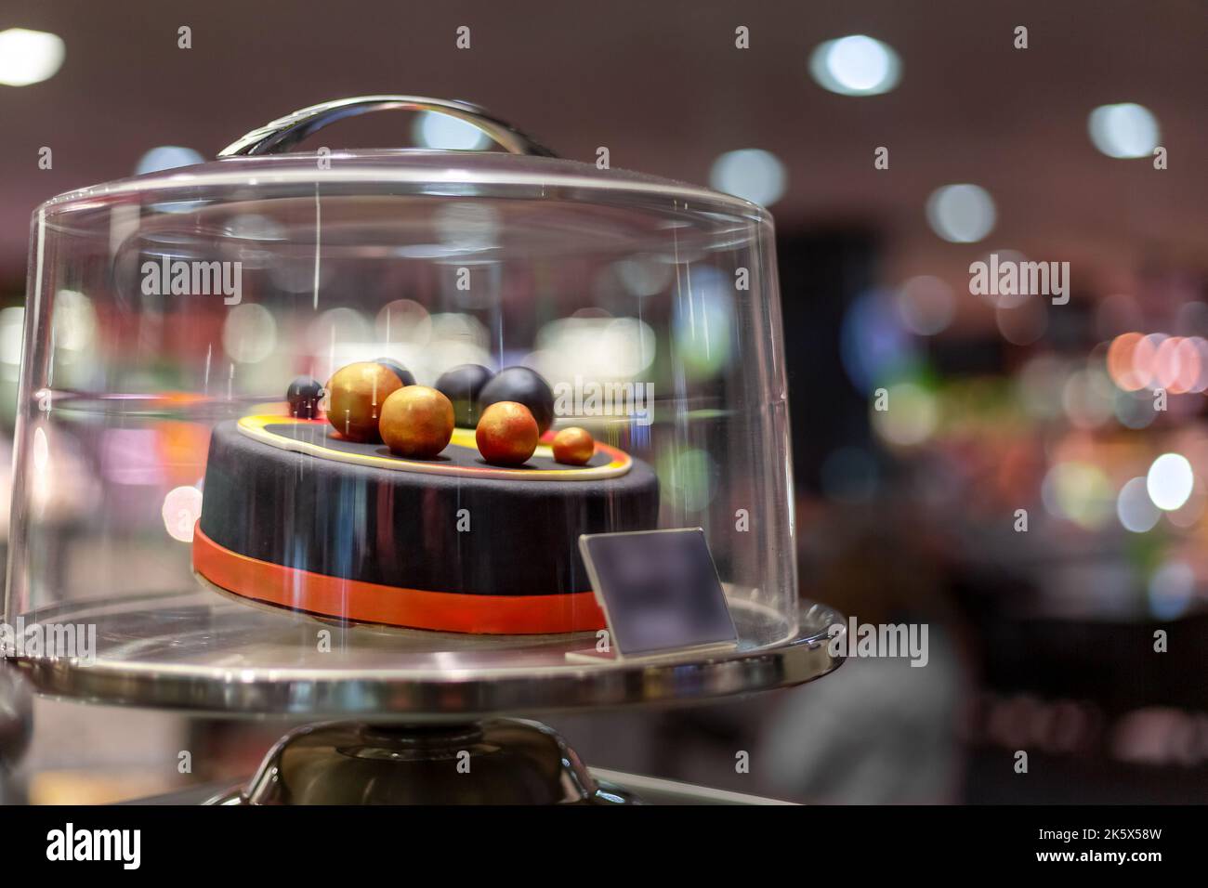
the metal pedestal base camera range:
74.3cm
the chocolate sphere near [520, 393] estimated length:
2.9cm
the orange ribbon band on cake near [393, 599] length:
16.1cm
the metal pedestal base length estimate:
17.0cm
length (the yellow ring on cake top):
15.3cm
